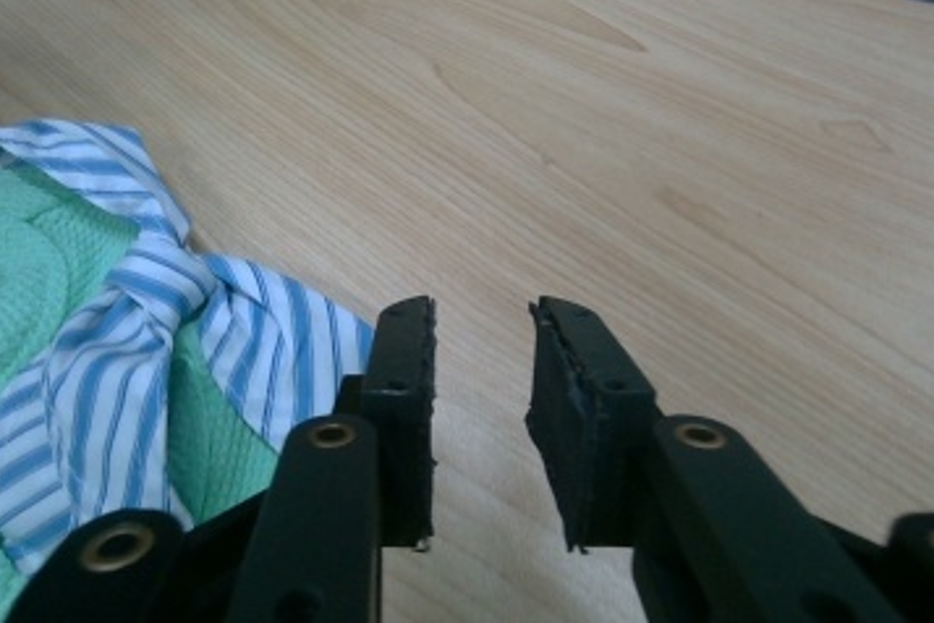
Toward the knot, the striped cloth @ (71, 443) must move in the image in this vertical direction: up.
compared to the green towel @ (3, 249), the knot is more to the right in this shot.
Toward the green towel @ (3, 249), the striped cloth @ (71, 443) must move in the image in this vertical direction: up.
